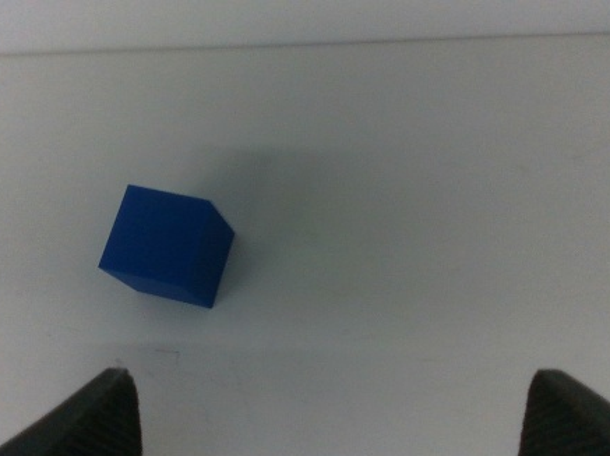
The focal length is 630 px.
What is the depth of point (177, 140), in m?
0.42
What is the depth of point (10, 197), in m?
0.42
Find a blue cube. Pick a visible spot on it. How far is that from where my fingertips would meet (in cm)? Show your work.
Where the fingertips would meet: pixel (324, 424), depth ~ 11.9 cm
Blue cube: pixel (165, 253), depth ~ 33.2 cm
Forward = object depth - fingertip depth = 33.2 - 11.9 = 21.3 cm
Right of the fingertips ~ -7.0 cm
Down from the fingertips ~ -3.3 cm
Distance = sqrt(forward**2 + right**2 + down**2) = sqrt(21.3**2 + (-7.0)**2 + (-3.3)**2) = 22.7 cm
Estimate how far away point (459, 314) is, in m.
0.35
